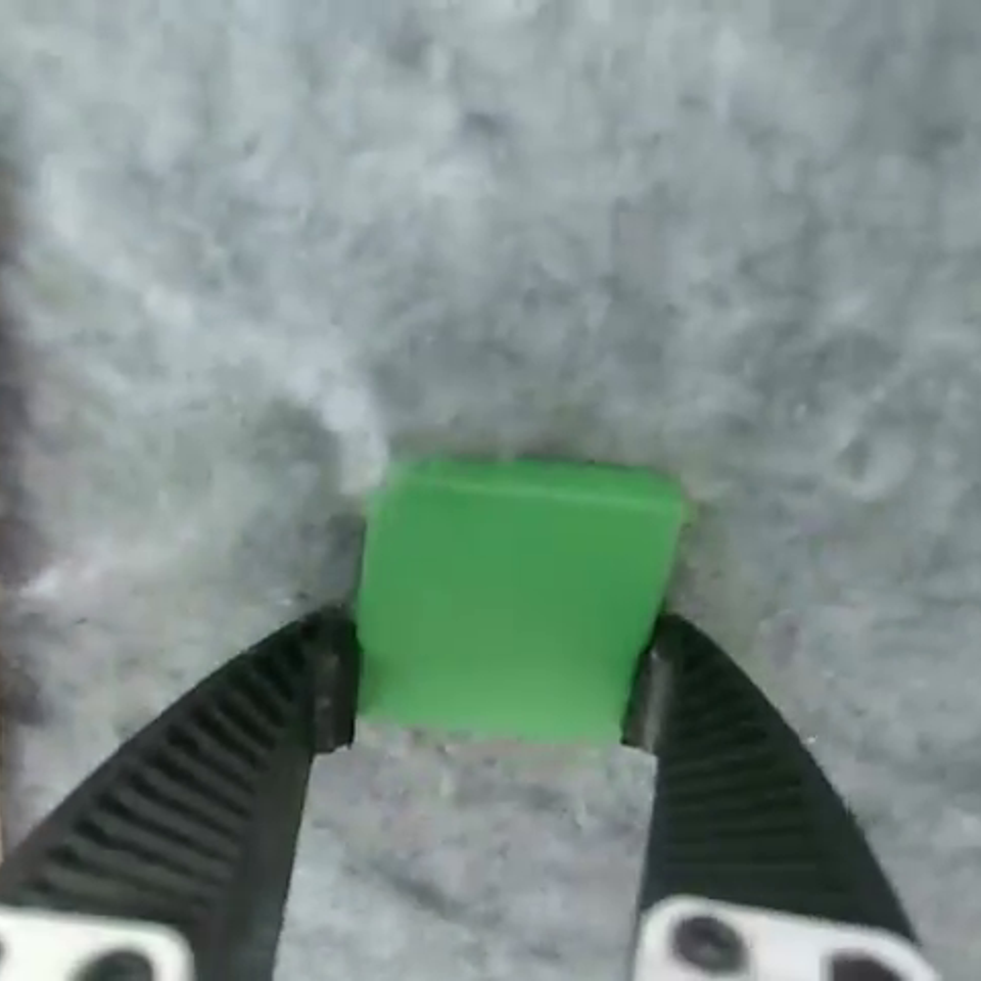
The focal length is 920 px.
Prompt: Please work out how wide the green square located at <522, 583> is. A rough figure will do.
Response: 0.04 m

